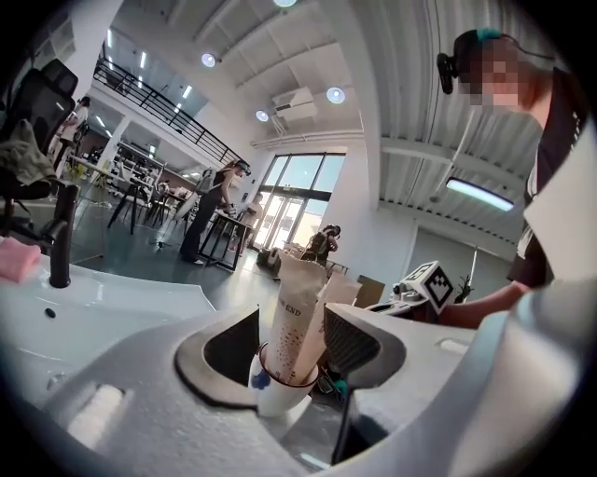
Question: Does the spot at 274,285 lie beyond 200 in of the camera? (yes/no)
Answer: no

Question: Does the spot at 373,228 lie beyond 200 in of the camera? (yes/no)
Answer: no

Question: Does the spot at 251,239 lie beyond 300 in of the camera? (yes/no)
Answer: no

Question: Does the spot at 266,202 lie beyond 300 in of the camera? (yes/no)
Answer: no

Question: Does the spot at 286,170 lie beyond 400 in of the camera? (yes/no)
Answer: no

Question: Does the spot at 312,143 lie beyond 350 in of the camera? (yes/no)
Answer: no

